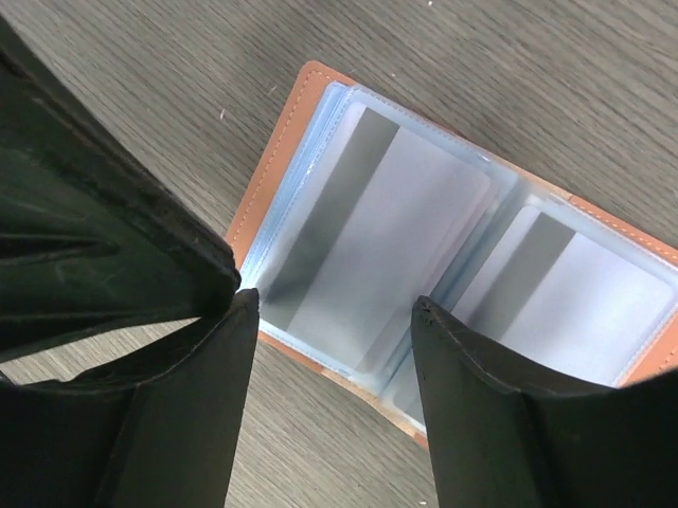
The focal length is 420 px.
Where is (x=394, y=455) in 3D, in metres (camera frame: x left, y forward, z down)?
(-0.022, 0.168, 0.082)

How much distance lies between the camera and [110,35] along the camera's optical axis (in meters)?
0.166

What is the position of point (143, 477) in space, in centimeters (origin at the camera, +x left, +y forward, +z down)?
(3.3, 6.9, 3.7)

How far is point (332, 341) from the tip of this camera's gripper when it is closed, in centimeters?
1.7

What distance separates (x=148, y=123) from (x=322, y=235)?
8.7cm

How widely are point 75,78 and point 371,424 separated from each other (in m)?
0.189

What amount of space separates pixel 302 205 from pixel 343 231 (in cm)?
1.8

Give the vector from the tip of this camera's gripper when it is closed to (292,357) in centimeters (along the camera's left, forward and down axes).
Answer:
(1.7, 2.0, 2.4)

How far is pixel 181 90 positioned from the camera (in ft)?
0.535

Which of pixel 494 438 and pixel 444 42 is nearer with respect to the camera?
pixel 494 438

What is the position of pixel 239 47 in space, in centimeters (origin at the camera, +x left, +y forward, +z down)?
(3.8, 15.5, -7.8)

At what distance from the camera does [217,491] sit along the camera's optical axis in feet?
0.342

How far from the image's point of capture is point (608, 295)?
0.137m

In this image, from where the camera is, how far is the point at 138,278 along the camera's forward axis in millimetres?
84

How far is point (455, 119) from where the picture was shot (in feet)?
0.470

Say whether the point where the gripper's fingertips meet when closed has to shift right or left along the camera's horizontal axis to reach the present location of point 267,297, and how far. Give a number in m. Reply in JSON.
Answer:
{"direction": "left", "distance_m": 0.025}

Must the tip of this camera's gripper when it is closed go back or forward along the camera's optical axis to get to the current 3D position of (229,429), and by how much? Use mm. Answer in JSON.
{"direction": "back", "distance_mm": 35}

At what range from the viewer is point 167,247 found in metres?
0.086

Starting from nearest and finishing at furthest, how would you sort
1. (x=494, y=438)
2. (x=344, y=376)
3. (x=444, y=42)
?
(x=494, y=438), (x=444, y=42), (x=344, y=376)

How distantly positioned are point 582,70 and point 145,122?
0.162 metres

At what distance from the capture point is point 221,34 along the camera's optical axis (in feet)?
0.512

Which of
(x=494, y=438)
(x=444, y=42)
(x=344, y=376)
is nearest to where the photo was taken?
(x=494, y=438)

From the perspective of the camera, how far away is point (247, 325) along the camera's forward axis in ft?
0.446

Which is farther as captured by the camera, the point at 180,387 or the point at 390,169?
the point at 390,169

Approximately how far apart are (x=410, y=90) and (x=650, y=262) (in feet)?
0.324

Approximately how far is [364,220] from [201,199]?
0.069 meters

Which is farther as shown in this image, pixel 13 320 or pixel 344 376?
pixel 344 376
